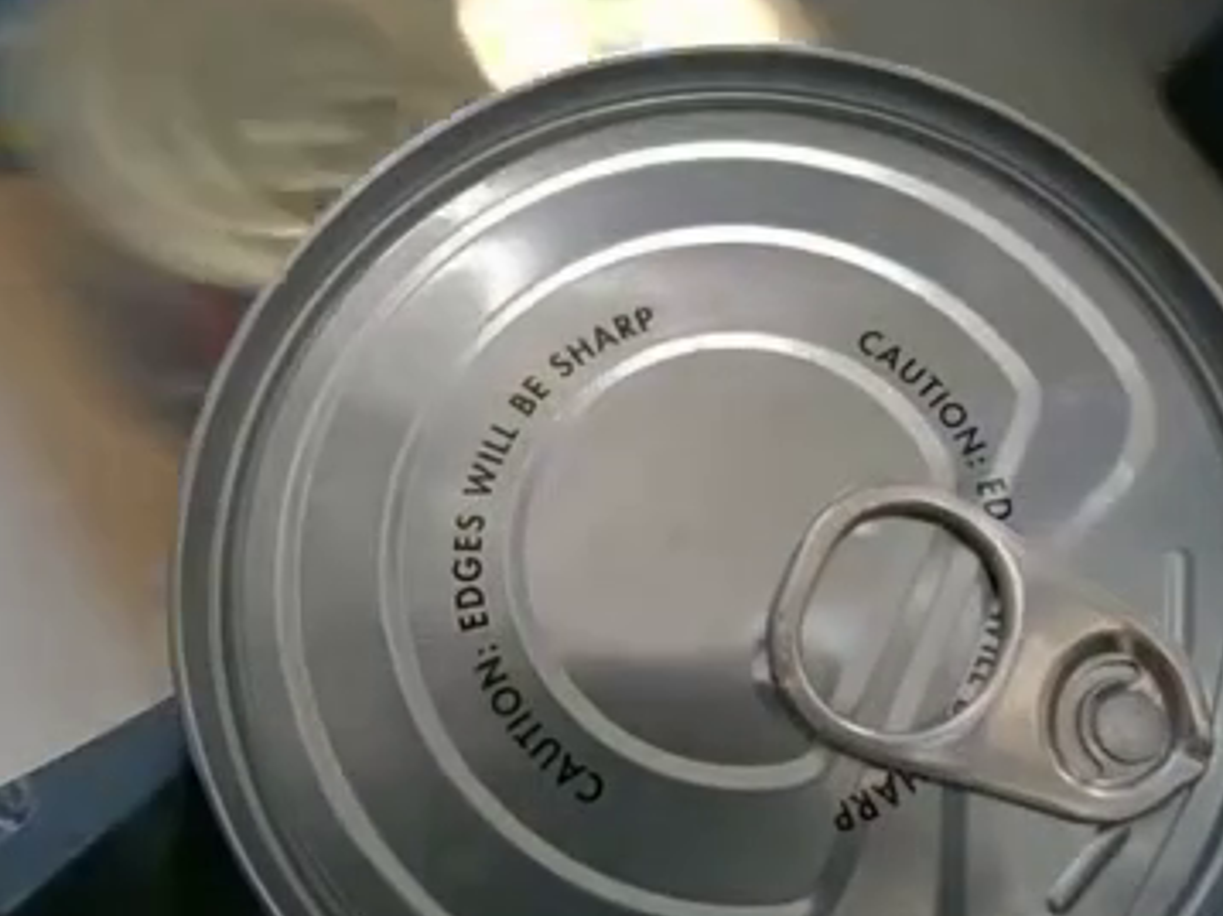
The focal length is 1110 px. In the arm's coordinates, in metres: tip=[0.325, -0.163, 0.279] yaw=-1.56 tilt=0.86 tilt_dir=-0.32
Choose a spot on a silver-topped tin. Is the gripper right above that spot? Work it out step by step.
Silver-topped tin: pixel (743, 586)
Spot straight below the gripper: (747, 707)
Gap right in the image ≈ -0.017 m
Gap up in the image ≈ -0.002 m
Image right, in the arm's axes = (cos(yaw), sin(yaw)) = (cos(-1.56), sin(-1.56)) = (0.011, -1.000)
Image up, in the arm's axes = (-sin(yaw), cos(yaw)) = (1.000, 0.011)
Move = gap right × image right + gap up × image up = -0.017 × (0.011, -1.000) + (-0.002) × (1.000, 0.011) = (-0.002, 0.017) m
Goal = tip + move = (0.325, -0.163) + (-0.002, 0.017) = (0.323, -0.146) m
Distance to move = √((-0.002)² + 0.017²) = 0.017 m
Lined up (within 0.02 m)? 0.017 < 0.02, so yes
